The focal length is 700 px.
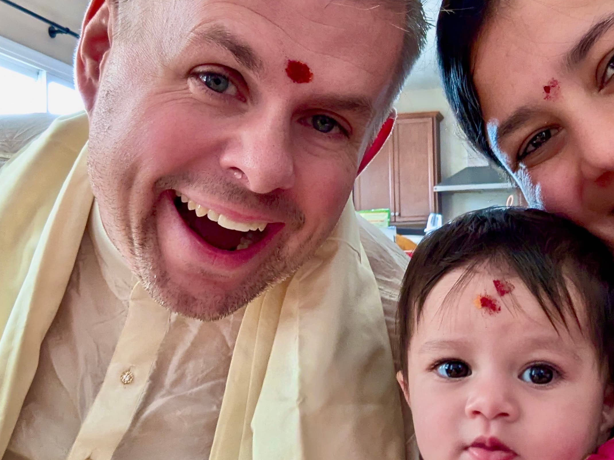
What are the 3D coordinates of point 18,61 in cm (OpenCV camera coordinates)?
(-222, -131, 569)

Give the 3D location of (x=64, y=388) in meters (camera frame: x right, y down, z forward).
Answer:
(-0.43, 0.28, 1.30)

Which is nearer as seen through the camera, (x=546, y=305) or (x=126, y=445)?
(x=546, y=305)

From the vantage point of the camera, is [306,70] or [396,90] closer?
[306,70]

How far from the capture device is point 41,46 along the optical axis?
581 centimetres

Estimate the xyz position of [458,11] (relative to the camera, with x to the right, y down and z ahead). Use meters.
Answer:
(0.26, -0.38, 1.20)

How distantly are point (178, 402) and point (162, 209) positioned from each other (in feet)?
1.19

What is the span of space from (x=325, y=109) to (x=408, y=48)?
0.25 metres

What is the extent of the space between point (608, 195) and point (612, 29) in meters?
0.25

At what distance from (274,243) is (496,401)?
0.47 meters

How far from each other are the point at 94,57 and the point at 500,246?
843mm

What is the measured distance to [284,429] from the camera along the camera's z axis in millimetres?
1135

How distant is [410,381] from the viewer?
1.12 meters

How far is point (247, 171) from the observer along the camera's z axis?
111cm

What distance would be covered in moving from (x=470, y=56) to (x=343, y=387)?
0.61 m

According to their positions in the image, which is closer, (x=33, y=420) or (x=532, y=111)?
(x=532, y=111)

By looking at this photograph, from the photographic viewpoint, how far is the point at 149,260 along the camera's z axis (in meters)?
1.22

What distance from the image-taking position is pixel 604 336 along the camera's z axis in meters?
1.06

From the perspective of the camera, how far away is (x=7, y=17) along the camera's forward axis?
5512 millimetres

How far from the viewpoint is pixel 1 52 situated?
218 inches

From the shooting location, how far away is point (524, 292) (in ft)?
3.39
